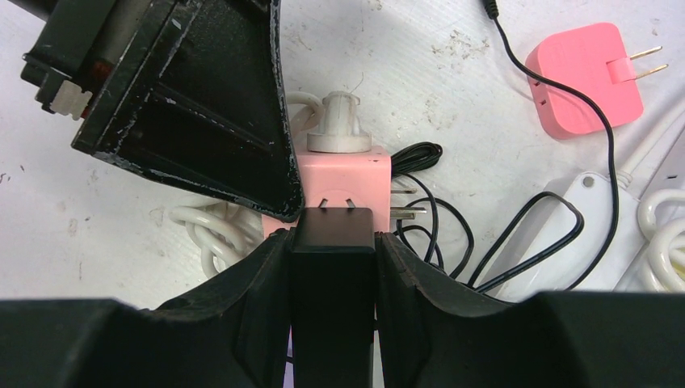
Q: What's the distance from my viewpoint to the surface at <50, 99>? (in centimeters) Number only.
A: 9.0
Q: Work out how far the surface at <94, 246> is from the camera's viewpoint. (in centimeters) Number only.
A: 23.4
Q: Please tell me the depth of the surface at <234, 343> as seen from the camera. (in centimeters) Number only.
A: 6.2
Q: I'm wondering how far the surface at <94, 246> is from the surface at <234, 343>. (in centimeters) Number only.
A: 22.6
